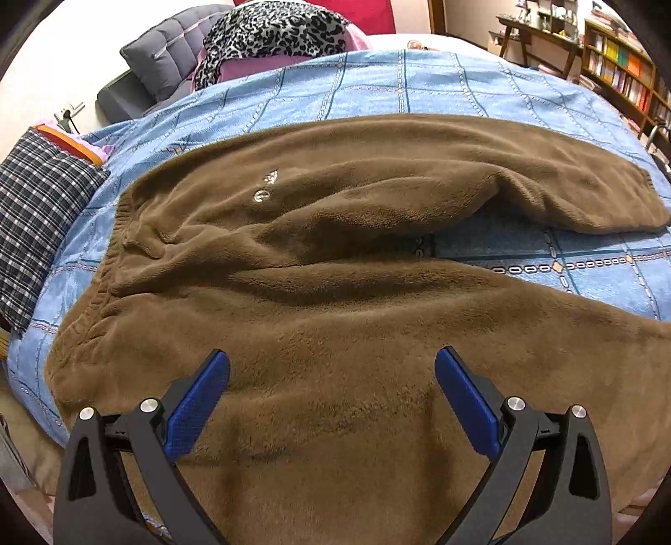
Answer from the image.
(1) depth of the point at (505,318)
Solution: 0.13m.
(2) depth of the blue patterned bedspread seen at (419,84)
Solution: 0.35m.
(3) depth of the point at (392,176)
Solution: 0.19m.
